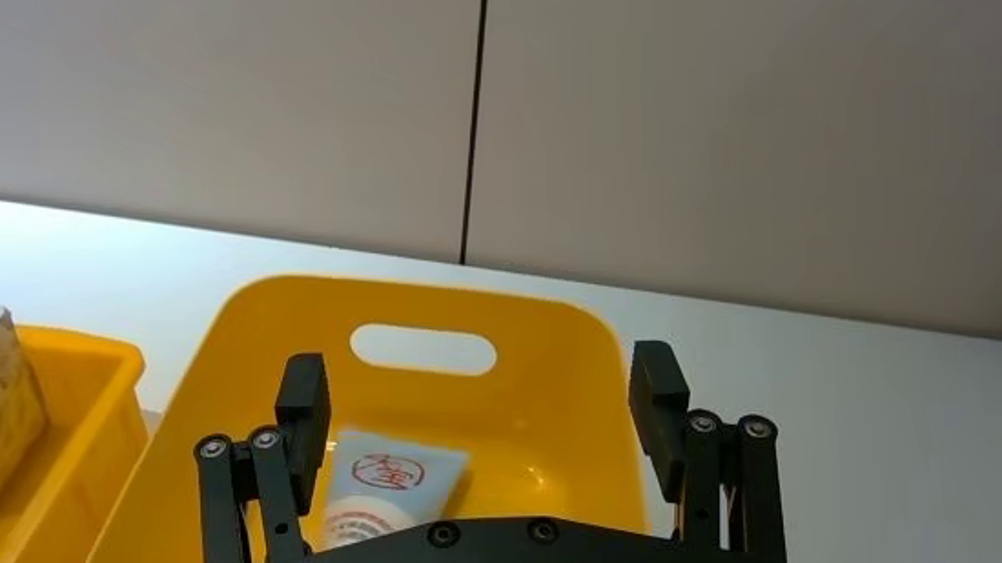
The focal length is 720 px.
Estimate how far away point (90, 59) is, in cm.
50.2
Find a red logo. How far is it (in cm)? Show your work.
Location: (381, 470)
Endpoints: (352, 467), (423, 476)
Size in the image = sqrt((423 - 352)**2 + (476 - 467)**2) = 72 px
Real size ~ 4.0 cm
Distance = focal length * real size / size in the image = 720 * 4.0 / 72 = 40.0 cm
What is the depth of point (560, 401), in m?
0.400
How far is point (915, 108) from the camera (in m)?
0.440
